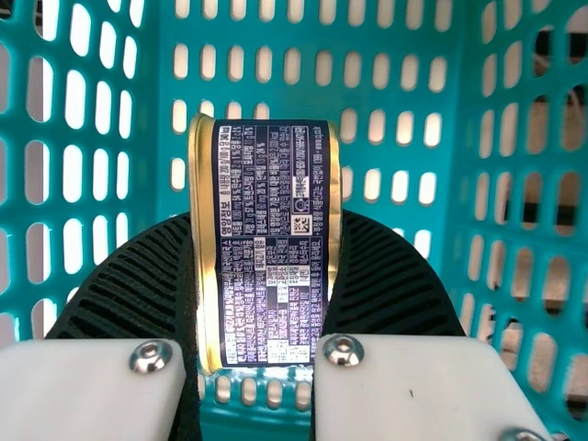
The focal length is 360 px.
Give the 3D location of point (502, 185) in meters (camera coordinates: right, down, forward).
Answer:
(0.107, -0.015, 0.182)

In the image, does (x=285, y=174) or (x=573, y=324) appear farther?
(x=573, y=324)

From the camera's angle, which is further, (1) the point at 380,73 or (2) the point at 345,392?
(1) the point at 380,73

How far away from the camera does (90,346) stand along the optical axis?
0.069m

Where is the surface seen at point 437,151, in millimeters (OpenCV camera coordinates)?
(92, -41, 230)

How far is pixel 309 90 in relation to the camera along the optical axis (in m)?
0.228

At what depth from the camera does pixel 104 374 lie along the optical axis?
6.3 centimetres

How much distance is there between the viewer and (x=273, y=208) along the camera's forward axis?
11.5 centimetres

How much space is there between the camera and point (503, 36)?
0.612ft

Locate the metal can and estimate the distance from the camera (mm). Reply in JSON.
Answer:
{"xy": [275, 276], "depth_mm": 117}

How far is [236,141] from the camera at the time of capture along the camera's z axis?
113mm

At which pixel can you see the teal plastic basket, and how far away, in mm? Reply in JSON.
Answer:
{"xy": [309, 91], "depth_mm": 229}

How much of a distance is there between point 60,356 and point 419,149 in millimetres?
217

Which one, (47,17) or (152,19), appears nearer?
(47,17)

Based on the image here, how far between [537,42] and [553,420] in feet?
0.546

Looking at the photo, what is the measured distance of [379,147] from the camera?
9.09 inches

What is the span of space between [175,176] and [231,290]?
0.140 meters

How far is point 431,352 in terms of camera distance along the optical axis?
68 millimetres

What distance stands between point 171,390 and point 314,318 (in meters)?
0.065
